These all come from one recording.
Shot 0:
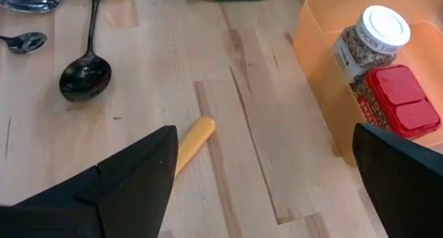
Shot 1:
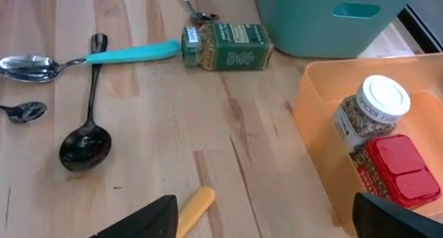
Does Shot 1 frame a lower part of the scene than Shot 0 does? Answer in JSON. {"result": "no"}
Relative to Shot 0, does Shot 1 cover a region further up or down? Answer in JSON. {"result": "up"}
